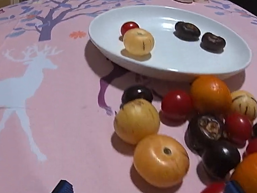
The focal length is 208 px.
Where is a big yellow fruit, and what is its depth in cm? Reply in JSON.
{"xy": [161, 160], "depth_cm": 15.0}
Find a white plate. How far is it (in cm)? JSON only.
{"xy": [185, 64], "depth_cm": 28.2}
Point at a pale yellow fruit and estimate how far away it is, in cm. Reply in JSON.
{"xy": [138, 41], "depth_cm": 25.7}
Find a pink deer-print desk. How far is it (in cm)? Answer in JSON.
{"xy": [16, 141], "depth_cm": 17.4}
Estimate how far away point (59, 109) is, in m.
0.211
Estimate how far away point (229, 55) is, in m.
0.314
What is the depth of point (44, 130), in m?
0.188
